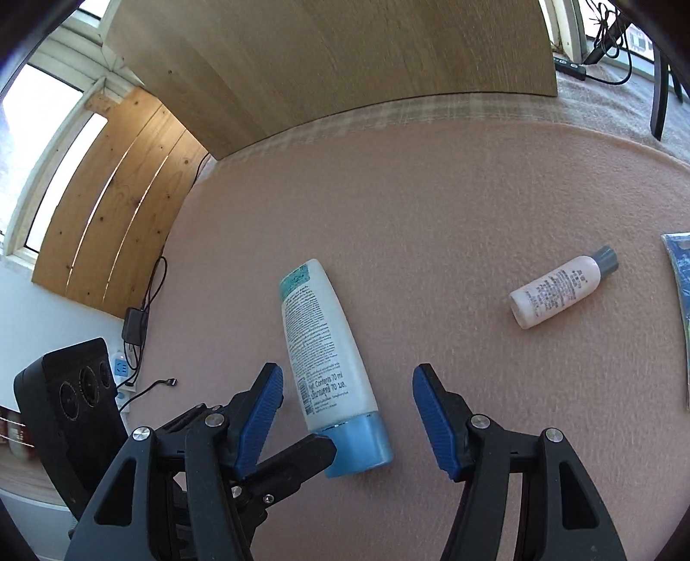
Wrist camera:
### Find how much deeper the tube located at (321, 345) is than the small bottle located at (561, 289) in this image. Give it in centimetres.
5.2

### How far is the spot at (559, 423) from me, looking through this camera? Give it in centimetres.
9.3

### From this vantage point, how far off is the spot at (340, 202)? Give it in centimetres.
21.4

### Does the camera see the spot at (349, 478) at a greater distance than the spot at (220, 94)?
No

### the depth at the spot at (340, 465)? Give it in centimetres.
11.9

